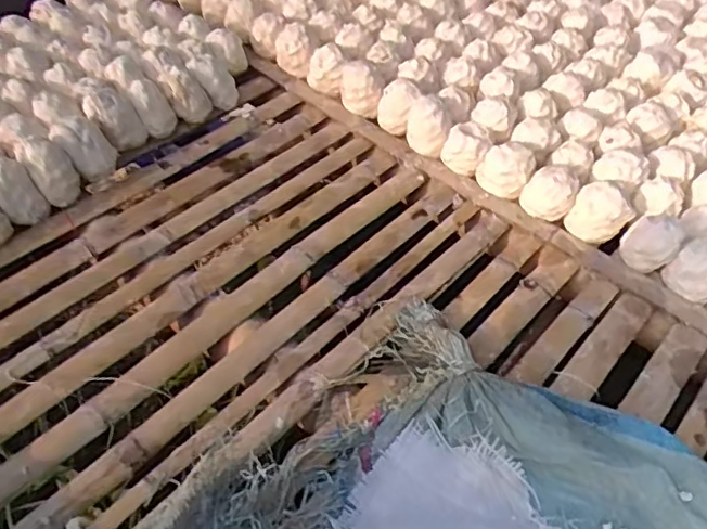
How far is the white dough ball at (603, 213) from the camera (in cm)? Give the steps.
Endpoints: (574, 236), (620, 189)
True size ≈ 10.5 cm
Apparent size = √((620 - 574)² + (236 - 189)²) = 66 px
Focal length ≈ 620 px
Depth = focal length × true size / apparent size = 620 × 10.5 / 66 = 98.6 cm
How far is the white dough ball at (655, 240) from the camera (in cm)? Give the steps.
Endpoints: (619, 244), (682, 244)
True size ≈ 9.8 cm
Apparent size = 682 - 619 = 63 px
Depth = focal length × true size / apparent size = 620 × 9.8 / 63 = 96.4 cm
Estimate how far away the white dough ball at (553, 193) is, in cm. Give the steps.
Endpoints: (569, 169), (532, 216)
True size ≈ 9.9 cm
Apparent size = √((569 - 532)² + (216 - 169)²) = 60 px
Depth = focal length × true size / apparent size = 620 × 9.9 / 60 = 102.3 cm
